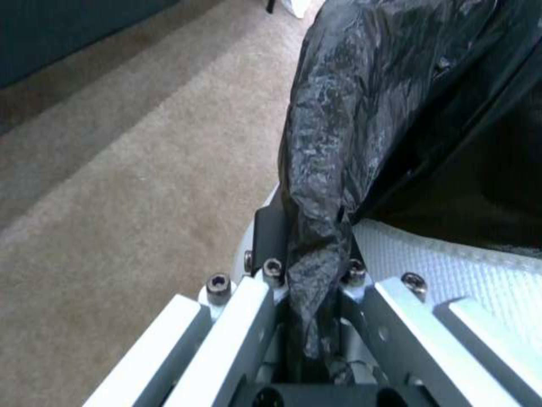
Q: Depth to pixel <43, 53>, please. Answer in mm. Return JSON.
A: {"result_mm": 332}
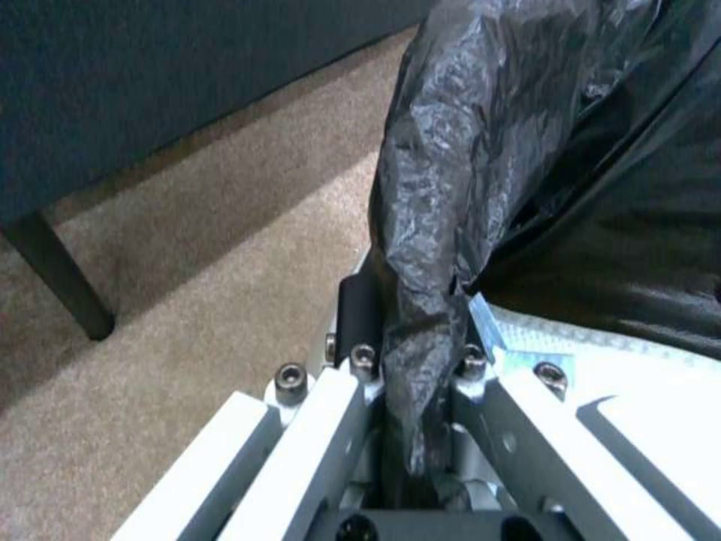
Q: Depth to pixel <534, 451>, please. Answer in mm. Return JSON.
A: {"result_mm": 74}
